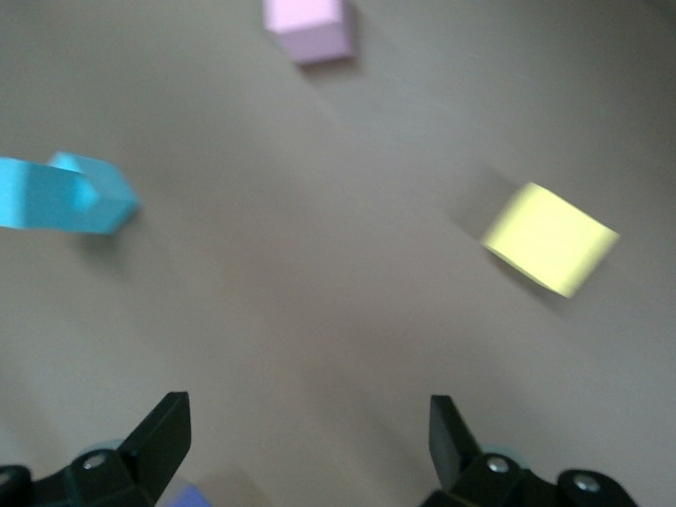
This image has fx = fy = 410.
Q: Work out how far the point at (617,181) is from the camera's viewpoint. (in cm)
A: 34.8 cm
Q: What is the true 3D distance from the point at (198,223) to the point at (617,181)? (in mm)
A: 410 mm
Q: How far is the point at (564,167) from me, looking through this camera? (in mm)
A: 358 mm
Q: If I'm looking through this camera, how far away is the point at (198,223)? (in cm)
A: 45.1 cm
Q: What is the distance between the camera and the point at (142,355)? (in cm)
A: 47.1 cm
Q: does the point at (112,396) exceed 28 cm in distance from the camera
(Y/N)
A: Y
